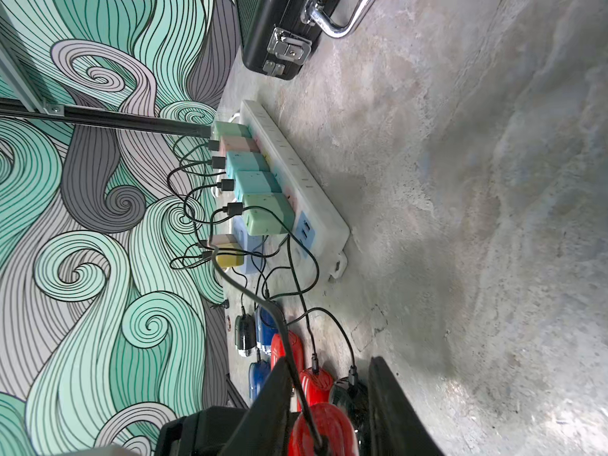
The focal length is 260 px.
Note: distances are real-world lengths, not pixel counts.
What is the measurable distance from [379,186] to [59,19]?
642mm

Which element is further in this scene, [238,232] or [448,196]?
[238,232]

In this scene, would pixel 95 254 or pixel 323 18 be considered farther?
pixel 95 254

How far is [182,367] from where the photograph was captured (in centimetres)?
75.8

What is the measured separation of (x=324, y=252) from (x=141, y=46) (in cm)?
59.5

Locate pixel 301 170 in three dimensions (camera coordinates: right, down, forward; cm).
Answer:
(0.0, -6.1, 29.1)

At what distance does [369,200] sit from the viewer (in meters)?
0.21

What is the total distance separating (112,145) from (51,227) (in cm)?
23.5

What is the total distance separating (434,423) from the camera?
168 millimetres

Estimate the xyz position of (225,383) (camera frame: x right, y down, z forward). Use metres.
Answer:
(-0.235, 0.445, 0.815)

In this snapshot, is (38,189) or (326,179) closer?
(326,179)

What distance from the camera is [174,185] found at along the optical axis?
80.3 centimetres

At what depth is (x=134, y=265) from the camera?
2.409 ft

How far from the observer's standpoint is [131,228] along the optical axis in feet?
2.43

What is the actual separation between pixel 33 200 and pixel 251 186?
0.69 meters

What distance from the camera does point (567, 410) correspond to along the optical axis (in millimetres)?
108

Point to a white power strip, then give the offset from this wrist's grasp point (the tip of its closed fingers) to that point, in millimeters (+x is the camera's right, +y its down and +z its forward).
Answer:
[301, 189], offset (-10, -87, 171)

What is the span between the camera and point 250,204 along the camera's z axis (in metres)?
0.26
